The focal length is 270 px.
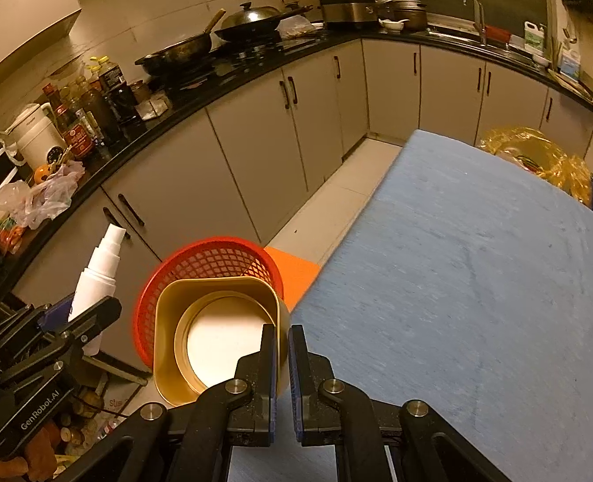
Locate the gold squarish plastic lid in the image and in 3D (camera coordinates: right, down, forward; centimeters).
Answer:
(216,337), at (-3.9, 4.7, 12.4)

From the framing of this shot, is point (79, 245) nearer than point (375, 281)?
No

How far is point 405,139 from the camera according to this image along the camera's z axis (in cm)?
159.6

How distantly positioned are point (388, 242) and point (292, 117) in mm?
922

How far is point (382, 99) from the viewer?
58.18 inches

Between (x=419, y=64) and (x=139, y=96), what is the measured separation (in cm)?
136.9

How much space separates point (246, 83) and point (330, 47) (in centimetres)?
58.3

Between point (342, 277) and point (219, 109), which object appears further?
point (219, 109)

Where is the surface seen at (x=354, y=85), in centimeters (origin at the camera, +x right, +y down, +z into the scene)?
(35.1, -90.7, 136.6)

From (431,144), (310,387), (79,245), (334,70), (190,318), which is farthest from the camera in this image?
(334,70)

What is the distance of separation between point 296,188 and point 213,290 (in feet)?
3.998

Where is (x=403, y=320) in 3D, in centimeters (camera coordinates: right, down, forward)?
(11.3, 8.1, 25.9)

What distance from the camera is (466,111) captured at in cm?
117.3

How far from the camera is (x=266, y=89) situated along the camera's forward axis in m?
0.886

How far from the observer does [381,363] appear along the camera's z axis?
0.769ft

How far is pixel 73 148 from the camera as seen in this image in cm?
54.5

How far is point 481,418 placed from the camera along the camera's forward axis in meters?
0.175

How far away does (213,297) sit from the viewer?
0.416 feet
